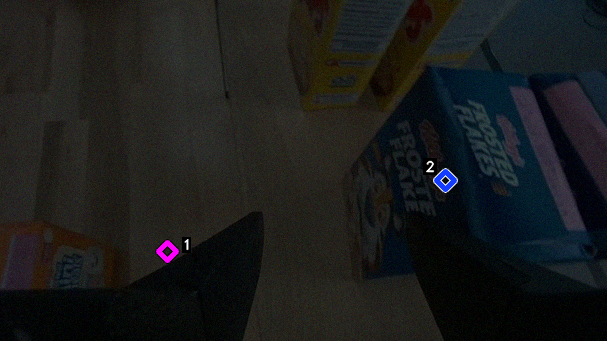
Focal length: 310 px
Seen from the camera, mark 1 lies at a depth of 31.8 cm.
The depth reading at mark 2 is 10.3 cm.
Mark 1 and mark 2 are 30.0 cm apart.
